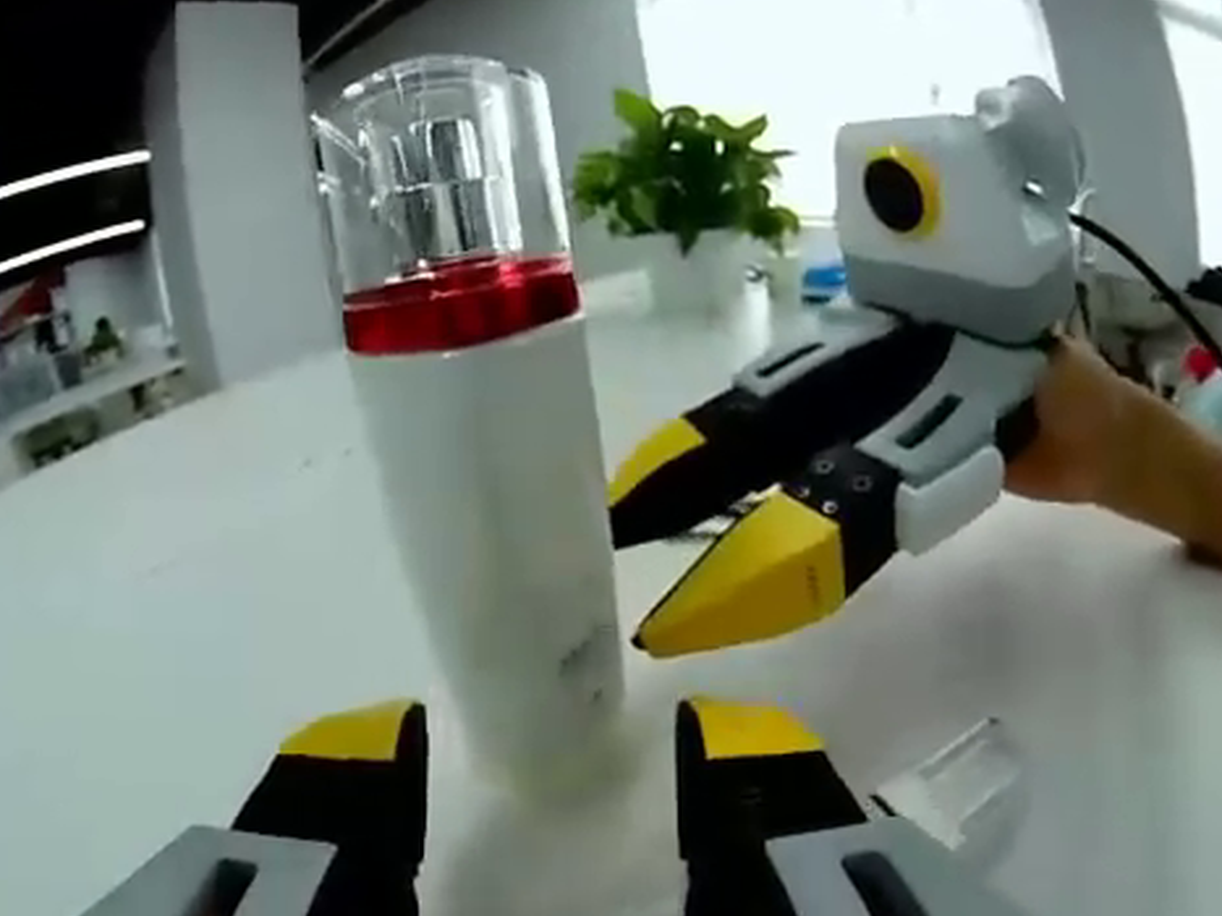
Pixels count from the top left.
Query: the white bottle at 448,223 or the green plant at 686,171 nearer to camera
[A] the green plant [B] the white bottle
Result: [B] the white bottle
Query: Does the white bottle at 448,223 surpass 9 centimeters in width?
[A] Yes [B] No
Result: [B] No
